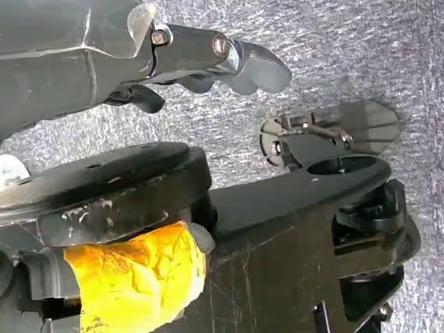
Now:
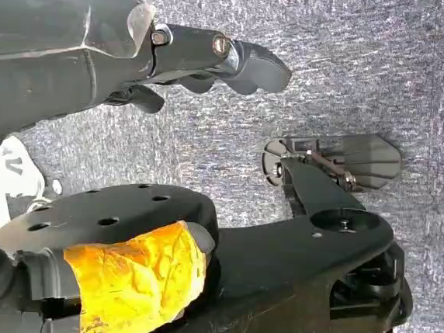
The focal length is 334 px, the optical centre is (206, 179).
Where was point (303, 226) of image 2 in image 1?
[300, 175]
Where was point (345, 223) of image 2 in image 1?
[342, 171]
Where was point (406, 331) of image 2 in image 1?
[426, 295]
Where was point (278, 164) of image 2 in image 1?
[276, 142]
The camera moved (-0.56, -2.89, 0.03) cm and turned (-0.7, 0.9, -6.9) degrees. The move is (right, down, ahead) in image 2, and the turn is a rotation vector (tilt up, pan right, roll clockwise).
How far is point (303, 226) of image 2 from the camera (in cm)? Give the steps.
Match in image 1: (300, 175)
Lens distortion: small
Corrected for the turn = (300, 175) rotated by (0.7, -0.9, 6.9) degrees = (294, 182)
Parallax in y = 182 - 226 = -44 px
Pixels from centre = 182 - 179 = 3 px
Depth = (focal length * move down - pixels from centre * move ahead) / parallax = (334 * (-2.89) - 3 * 0.03) / (-44) = (-965.26 - 0.09) / (-44) = -965.35 / (-44) = 21.9 cm
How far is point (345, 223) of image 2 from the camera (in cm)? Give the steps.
Match in image 1: (342, 171)
Lens distortion: small
Corrected for the turn = (342, 171) rotated by (0.7, -0.9, 6.9) degrees = (336, 183)
Parallax in y = 183 - 223 = -40 px
Pixels from centre = 183 - 179 = 4 px
Depth = (focal length * move down - pixels from centre * move ahead) / parallax = (334 * (-2.89) - 4 * 0.03) / (-40) = (-965.26 - 0.12) / (-40) = -965.38 / (-40) = 24.1 cm
